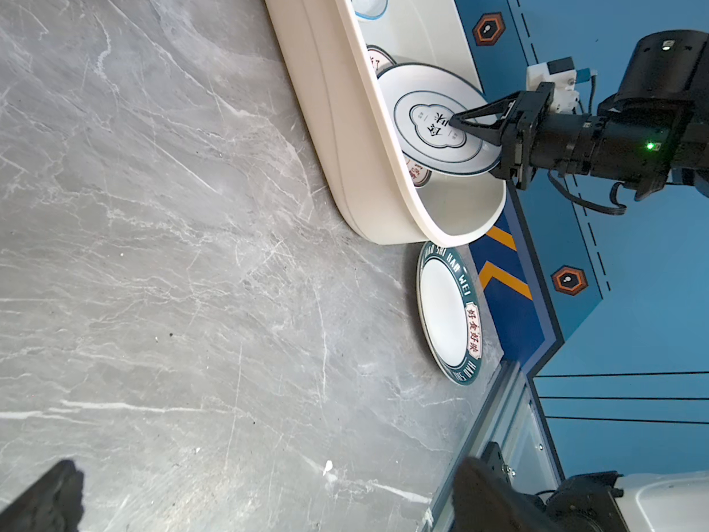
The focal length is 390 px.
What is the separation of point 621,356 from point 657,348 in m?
0.043

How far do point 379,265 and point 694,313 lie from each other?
1.572ft

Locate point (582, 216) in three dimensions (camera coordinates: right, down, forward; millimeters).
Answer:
(332, -71, 676)

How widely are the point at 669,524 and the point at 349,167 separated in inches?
15.74

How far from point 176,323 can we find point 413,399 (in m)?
0.301

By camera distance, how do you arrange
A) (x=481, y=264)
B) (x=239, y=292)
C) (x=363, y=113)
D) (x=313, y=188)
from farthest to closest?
(x=481, y=264)
(x=313, y=188)
(x=363, y=113)
(x=239, y=292)

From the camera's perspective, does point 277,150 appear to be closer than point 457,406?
Yes

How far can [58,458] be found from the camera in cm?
16.2

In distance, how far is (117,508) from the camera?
18.1cm

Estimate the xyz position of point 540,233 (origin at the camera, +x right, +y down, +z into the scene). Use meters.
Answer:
(0.289, -0.050, 0.707)

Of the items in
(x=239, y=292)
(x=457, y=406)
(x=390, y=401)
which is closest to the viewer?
(x=239, y=292)

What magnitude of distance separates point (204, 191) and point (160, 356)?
11.6 cm

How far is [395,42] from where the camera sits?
23.55 inches

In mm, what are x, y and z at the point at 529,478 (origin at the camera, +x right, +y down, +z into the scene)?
(262, 313, 685)

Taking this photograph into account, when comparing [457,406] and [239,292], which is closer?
[239,292]

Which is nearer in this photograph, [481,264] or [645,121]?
[645,121]

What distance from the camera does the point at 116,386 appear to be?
0.191 meters

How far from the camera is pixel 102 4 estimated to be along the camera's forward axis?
8.93 inches

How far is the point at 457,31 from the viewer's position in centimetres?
57.4

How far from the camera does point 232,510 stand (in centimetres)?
23.8

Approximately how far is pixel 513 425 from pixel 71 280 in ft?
2.229

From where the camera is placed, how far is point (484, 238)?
0.747 m

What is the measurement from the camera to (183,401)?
22.3 centimetres
